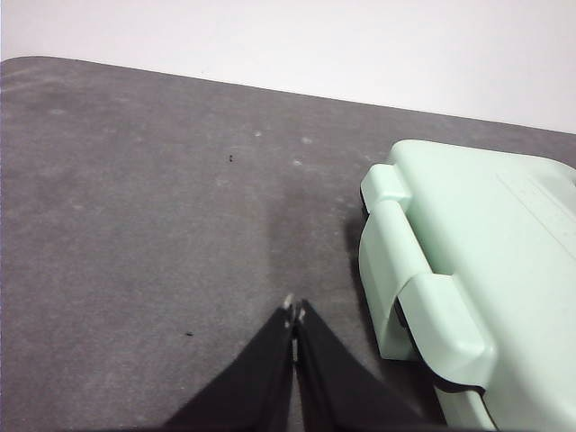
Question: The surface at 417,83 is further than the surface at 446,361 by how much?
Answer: About 50.9 centimetres.

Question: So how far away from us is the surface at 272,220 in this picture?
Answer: About 36.3 centimetres.

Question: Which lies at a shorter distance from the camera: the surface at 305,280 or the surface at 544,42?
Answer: The surface at 305,280.

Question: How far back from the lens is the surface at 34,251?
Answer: About 28.5 centimetres.

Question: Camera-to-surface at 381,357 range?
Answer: About 25.7 centimetres.

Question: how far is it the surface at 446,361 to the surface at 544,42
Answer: About 67.5 centimetres.

